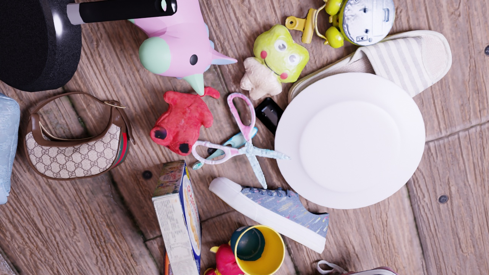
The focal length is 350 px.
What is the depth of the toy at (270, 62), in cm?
55.8
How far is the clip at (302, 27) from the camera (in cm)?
54.8
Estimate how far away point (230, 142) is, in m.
0.601
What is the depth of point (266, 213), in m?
0.578
